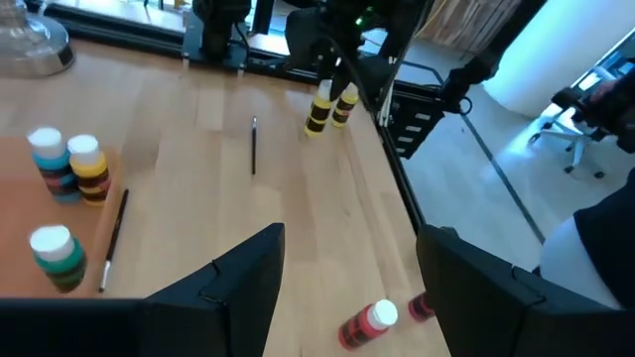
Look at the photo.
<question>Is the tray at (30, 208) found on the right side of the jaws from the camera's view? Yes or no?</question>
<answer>No.</answer>
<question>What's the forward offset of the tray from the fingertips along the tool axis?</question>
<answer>24.6 centimeters.</answer>
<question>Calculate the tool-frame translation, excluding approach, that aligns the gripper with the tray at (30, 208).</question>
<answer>Left 35.6 centimeters and down 10.4 centimeters.</answer>
